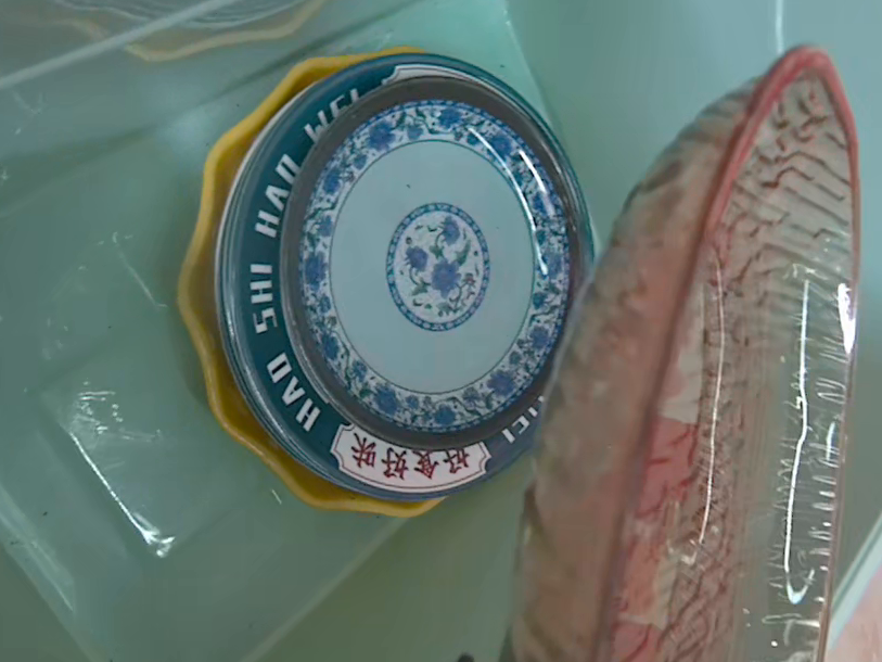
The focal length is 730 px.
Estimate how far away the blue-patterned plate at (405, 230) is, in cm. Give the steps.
Physical span ≈ 17.5 cm
Edge pixels: (329, 478), (464, 63)
Apparent span = √((464 - 329)² + (478 - 63)²) = 436 px
Depth = focal length × physical span / apparent span = 730 × 17.5 / 436 = 29.3 cm
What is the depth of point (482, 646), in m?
0.274
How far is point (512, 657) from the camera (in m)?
0.070
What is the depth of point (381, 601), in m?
0.318
